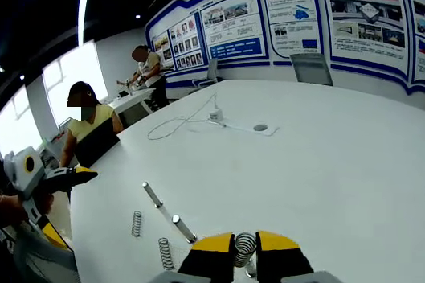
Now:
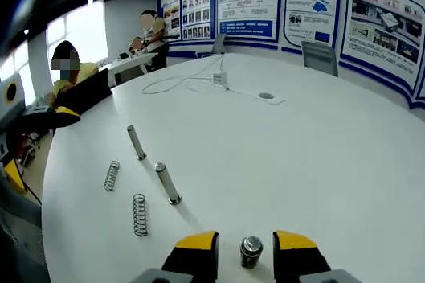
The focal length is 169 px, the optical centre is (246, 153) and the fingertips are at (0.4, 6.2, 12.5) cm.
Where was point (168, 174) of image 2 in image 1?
[183, 223]
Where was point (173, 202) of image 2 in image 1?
[190, 241]
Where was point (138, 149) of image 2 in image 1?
[155, 199]
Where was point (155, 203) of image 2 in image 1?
[177, 243]
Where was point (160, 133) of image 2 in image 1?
[171, 181]
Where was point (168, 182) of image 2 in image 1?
[184, 228]
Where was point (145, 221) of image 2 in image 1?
[171, 258]
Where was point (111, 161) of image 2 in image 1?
[133, 211]
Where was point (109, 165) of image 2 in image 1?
[133, 214]
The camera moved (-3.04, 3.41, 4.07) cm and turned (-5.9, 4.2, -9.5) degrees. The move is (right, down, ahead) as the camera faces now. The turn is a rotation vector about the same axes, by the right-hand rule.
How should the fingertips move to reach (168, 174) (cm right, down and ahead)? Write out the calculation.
In image 1: (183, 223)
Lens distortion: too large to triangulate
Depth by eye ≈ 15.7 cm
Right of the camera ≈ -7.9 cm
Down from the camera ≈ 2.2 cm
Offset = (right, down, depth) − fingertips = (-7.9, 2.2, 15.7) − (0.4, 6.2, 12.5) = (-8.3, -4.0, 3.2) cm
Is that point where the fingertips would close? no
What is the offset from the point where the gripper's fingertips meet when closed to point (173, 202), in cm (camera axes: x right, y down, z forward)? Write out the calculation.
In image 1: (190, 241)
Lens distortion: too large to triangulate
Depth by eye ≈ 18.0 cm
Right of the camera ≈ -8.6 cm
Down from the camera ≈ 5.8 cm
Offset = (right, down, depth) − fingertips = (-8.6, 5.8, 18.0) − (0.4, 6.2, 12.5) = (-9.0, -0.4, 5.5) cm
Is that point where the fingertips would close? no
